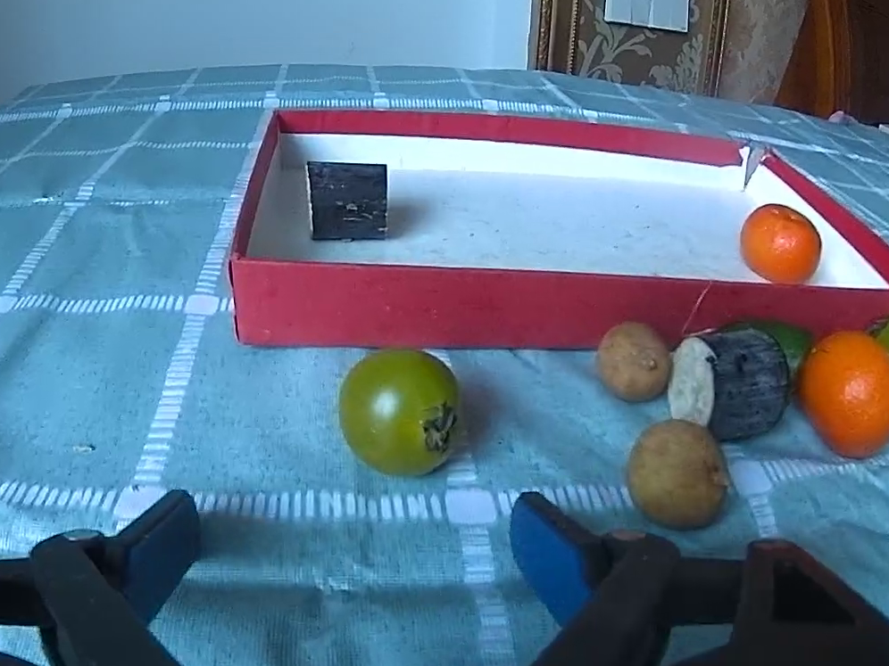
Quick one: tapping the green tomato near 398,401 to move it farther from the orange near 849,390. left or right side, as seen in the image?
right
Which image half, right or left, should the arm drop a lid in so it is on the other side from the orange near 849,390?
left
